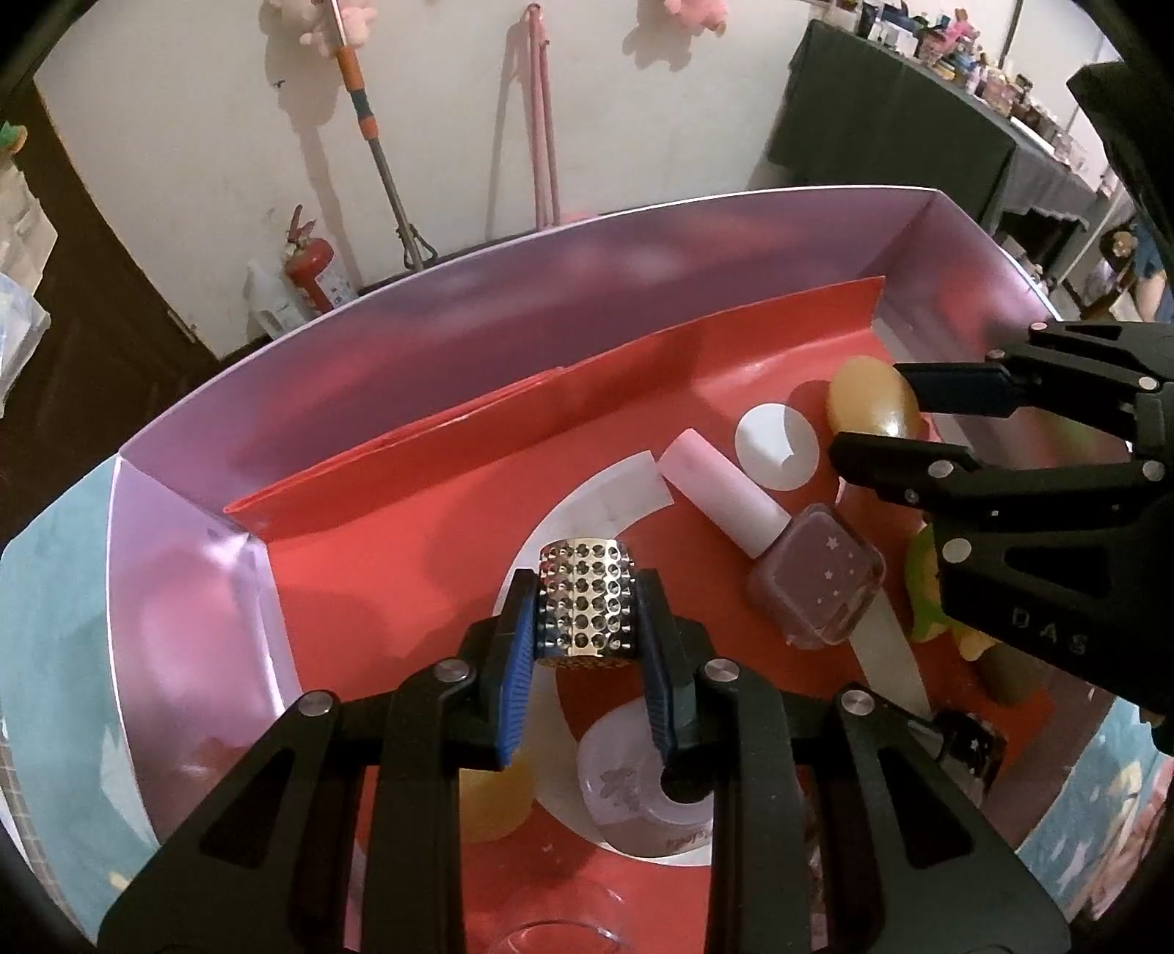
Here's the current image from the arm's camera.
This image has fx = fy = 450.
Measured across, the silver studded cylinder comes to 2 cm.
